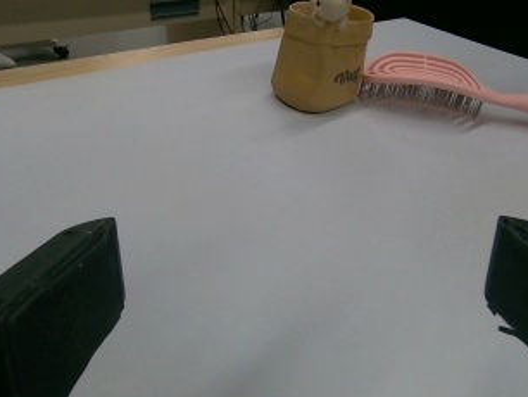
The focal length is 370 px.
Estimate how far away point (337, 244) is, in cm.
21.4
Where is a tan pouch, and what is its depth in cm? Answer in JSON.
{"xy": [321, 56], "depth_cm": 30.4}
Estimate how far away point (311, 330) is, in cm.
16.9
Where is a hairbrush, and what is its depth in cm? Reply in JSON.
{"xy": [418, 80], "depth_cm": 33.6}
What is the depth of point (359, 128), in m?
0.326
